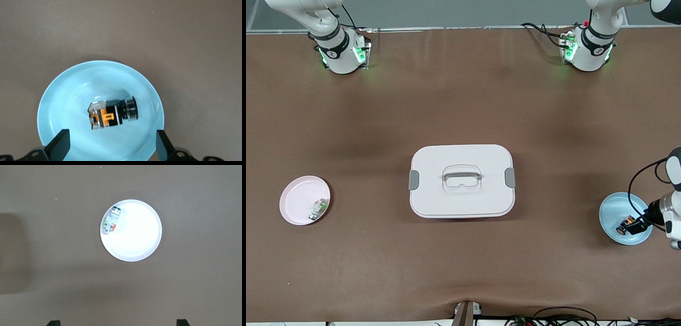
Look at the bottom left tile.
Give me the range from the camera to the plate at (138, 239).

59.9 centimeters from the camera.

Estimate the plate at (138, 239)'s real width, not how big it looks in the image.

About 18.4 centimeters.

